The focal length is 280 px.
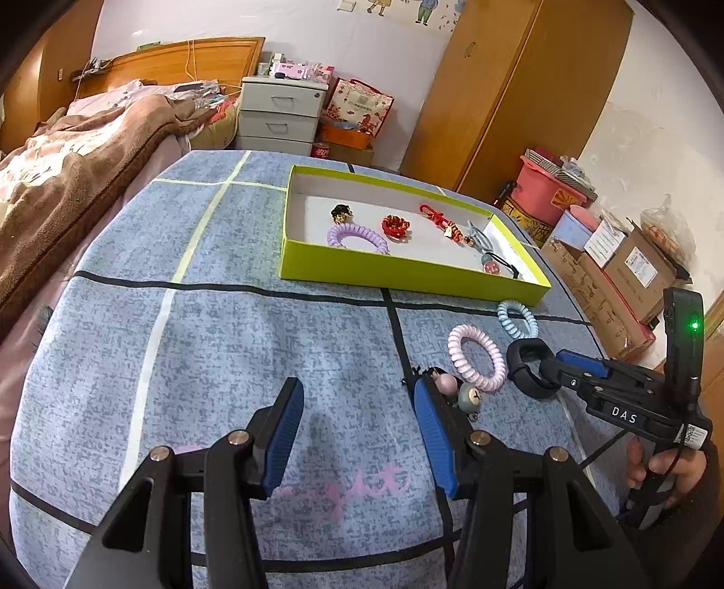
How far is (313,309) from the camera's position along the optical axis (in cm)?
18.2

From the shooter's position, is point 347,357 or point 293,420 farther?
point 347,357

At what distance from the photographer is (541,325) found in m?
0.254

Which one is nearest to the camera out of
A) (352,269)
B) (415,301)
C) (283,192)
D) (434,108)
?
(352,269)

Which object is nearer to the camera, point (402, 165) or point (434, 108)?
point (434, 108)

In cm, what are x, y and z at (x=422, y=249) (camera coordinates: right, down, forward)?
(6.5, -6.3, 27.0)

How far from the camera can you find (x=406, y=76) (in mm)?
1229

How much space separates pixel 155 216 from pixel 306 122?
1.167 metres

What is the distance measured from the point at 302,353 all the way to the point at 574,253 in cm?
95.7

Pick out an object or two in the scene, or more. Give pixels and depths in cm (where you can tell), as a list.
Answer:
- bed (68, 159)
- wardrobe (507, 91)
- lime green tray (407, 272): 20.5 cm
- bear charms (445, 383)

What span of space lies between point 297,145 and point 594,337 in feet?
4.443

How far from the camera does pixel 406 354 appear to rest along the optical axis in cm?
18.1

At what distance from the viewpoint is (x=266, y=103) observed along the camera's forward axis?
0.940m

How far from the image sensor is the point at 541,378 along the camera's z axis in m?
0.184

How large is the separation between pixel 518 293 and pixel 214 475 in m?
0.282

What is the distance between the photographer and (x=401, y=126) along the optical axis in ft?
4.893

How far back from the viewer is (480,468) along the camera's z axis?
0.064m

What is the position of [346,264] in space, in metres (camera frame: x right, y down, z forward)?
(-0.008, -0.032, 0.190)
